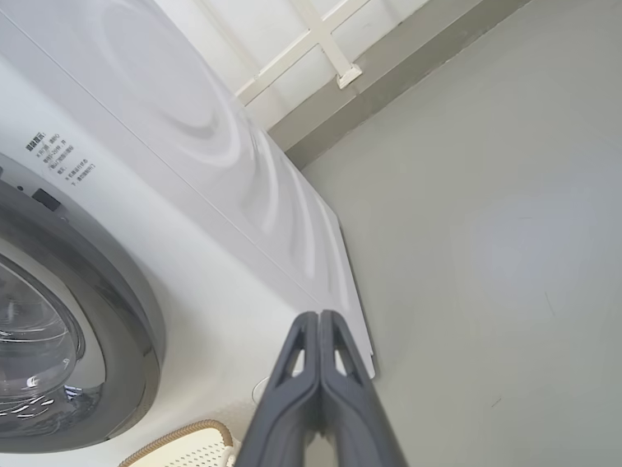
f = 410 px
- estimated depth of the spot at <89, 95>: 13.3 in
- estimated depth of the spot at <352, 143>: 42.5 in
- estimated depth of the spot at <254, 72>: 42.5 in
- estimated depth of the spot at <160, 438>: 22.4 in
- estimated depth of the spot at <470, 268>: 23.0 in
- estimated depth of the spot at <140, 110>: 15.6 in
